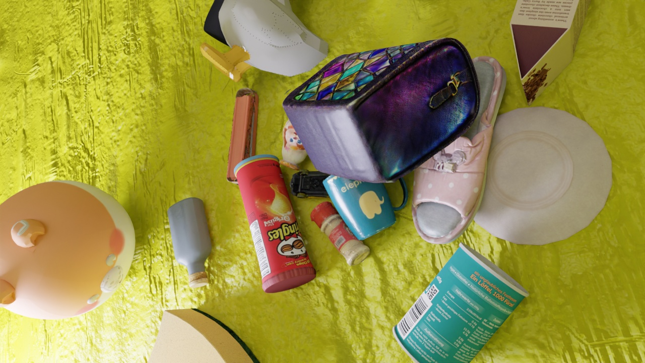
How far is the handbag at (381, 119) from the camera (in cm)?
63.0
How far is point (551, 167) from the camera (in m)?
0.598
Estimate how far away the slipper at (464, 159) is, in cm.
63.8
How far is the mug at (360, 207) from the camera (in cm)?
69.0
